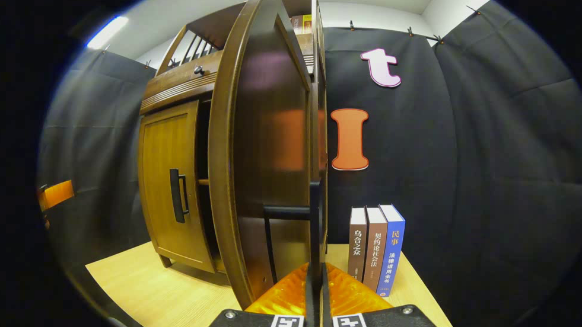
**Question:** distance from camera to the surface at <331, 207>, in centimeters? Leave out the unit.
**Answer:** 82.0

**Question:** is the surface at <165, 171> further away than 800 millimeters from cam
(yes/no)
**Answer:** No.

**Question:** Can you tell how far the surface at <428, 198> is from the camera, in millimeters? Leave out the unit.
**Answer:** 715

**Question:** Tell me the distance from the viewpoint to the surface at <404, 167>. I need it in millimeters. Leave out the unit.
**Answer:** 749

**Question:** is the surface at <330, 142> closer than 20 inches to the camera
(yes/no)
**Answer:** No.

